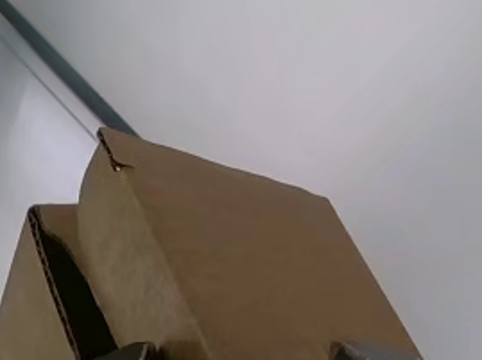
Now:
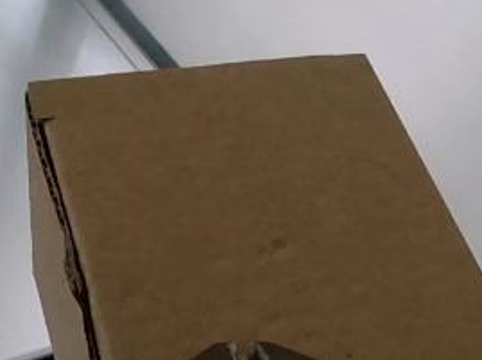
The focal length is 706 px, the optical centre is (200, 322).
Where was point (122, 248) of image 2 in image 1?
moved
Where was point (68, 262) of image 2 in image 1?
moved
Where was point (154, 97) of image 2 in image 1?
moved
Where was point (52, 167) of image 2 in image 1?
moved
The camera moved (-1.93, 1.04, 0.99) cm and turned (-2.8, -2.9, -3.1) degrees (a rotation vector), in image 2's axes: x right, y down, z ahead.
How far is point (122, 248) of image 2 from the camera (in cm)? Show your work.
Same point in image 1: it moved, so can't triangulate
Depth ≈ 11.4 cm
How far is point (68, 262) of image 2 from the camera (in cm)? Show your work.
Same point in image 1: it moved, so can't triangulate
Depth ≈ 11.5 cm
